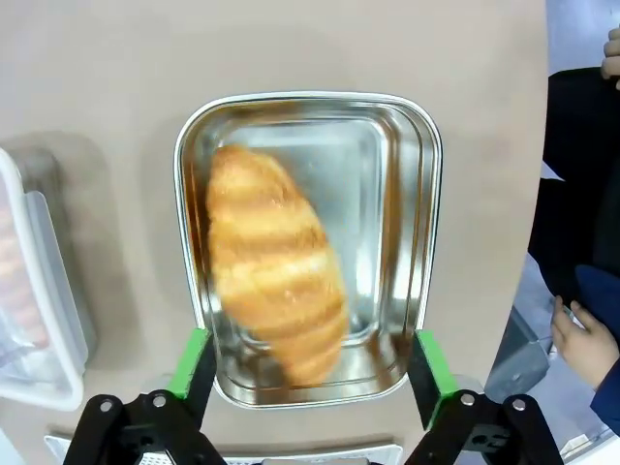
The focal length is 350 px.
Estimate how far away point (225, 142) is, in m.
0.198
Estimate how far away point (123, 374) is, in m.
0.255
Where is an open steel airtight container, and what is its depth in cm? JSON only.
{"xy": [426, 194], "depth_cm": 17.4}
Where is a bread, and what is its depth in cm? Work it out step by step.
Position in the image: (276, 276)
Edge pixels: (214, 292), (327, 240)
Span in pixels = √((327 − 214)² + (292 − 240)²) = 124 px
True span ≈ 6.2 cm
Depth = focal length × true span ÷ span in pixels = 350 × 6.2 ÷ 124 = 17.5 cm
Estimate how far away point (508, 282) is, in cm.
25.9
